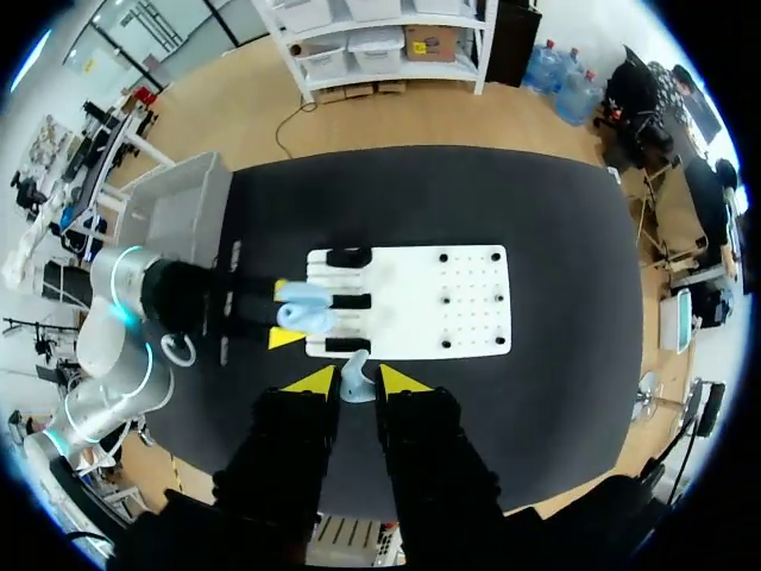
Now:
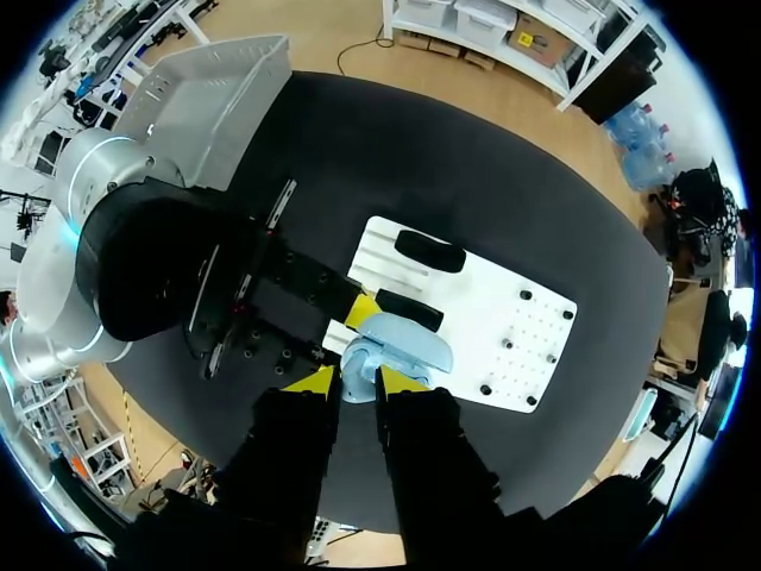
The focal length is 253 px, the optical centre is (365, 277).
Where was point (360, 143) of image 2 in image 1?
[290, 207]
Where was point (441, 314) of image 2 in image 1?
[369, 296]
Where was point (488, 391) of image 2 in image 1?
[448, 344]
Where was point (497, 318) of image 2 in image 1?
[427, 284]
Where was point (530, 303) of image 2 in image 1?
[453, 262]
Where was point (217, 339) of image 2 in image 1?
[219, 335]
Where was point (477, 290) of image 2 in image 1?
[401, 271]
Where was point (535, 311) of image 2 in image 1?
[461, 266]
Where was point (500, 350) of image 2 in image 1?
[442, 308]
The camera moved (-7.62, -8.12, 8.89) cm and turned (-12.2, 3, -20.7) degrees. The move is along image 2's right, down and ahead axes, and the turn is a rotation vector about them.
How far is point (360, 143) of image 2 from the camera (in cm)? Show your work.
Match in image 1: (290, 207)
Lens distortion: too large to triangulate
Depth by eye ~ 27.1 cm
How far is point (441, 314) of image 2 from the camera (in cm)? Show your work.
Match in image 1: (369, 296)
Lens distortion: small
Without the rotation = (369, 296) rotated by (12.2, -3, 20.7) degrees = (359, 241)
Disparity in x = 359 - 441 = -82 px
Pixels from centre = 359 - 365 = -6 px
Depth = (focal length * move right - pixels from centre * move ahead) / disparity = (253 * (-7.62) - (-6) * 8.89) / (-82) = (-1927.86 - (-53.34)) / (-82) = -1874.52 / (-82) = 22.9 cm
